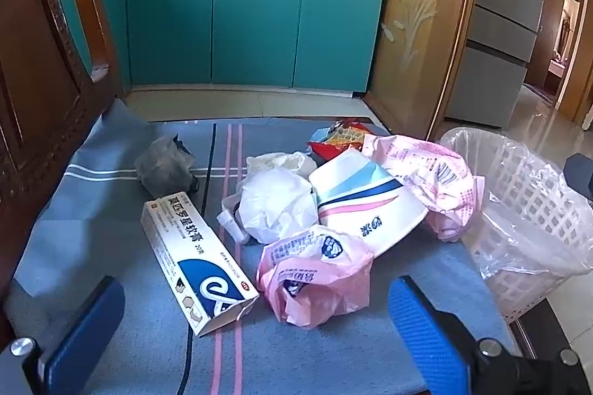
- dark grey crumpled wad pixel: (165, 165)
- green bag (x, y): Not found.
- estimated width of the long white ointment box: 2.1 inches.
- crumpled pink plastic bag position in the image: (313, 276)
